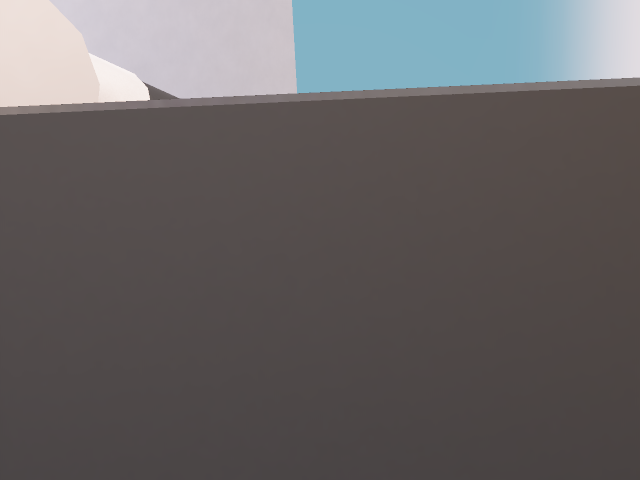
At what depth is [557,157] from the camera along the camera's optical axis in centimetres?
25.2

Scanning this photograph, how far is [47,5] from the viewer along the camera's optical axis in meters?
0.320

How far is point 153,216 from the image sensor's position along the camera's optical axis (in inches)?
10.27

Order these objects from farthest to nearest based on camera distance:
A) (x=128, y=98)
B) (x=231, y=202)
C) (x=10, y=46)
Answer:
(x=128, y=98), (x=10, y=46), (x=231, y=202)

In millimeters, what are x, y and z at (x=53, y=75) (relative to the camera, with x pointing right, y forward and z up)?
(-99, 326, 61)

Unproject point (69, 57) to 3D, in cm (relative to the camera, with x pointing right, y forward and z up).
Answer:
(-9.3, 32.8, 6.8)

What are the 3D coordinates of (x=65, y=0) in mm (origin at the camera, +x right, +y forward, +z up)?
(-1319, 4575, 1241)

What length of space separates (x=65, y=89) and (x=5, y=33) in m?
0.028

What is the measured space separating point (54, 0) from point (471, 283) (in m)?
4.651

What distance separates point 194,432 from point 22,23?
15.9 cm

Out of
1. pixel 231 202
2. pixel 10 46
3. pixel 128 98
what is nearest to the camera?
pixel 231 202

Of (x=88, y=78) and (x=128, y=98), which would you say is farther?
(x=128, y=98)

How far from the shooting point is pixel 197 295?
26.7 cm

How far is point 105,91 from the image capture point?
0.370m

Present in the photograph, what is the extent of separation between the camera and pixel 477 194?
0.256 metres

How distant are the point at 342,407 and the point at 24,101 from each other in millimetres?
162

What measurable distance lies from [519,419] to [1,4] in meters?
0.227

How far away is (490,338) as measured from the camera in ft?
0.879

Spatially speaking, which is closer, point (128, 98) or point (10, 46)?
point (10, 46)

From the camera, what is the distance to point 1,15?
0.314 metres

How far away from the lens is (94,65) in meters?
0.373
